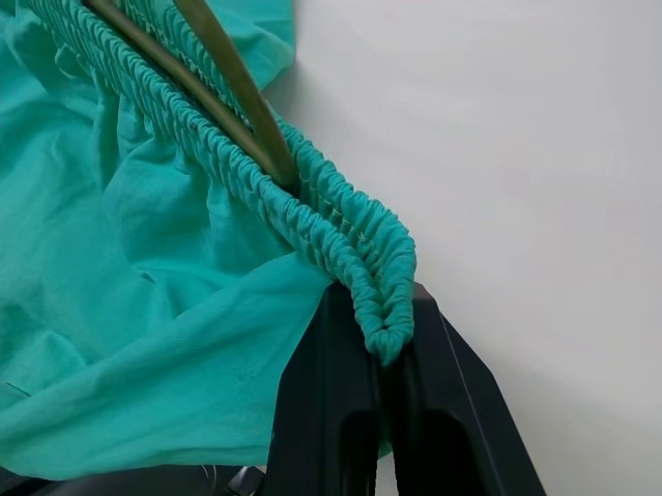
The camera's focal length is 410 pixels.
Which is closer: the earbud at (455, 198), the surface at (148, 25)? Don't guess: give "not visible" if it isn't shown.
not visible
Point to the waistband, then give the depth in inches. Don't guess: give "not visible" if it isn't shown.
(378, 300), 2.8 inches
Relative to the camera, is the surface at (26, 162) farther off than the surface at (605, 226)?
Nope
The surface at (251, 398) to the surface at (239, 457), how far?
Approx. 0.5 inches
